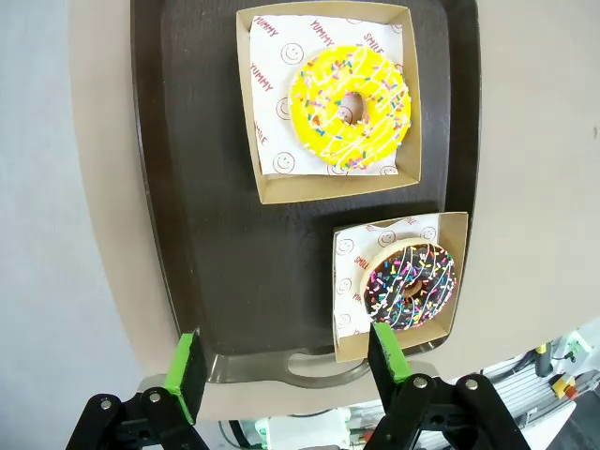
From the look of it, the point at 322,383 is 0.337 m from the camera.
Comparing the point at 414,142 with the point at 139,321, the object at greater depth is the point at 139,321.
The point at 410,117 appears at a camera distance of 0.253 m.
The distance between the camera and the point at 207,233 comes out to 0.297 m.
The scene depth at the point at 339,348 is 0.327 m.
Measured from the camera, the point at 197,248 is 0.300 m away.
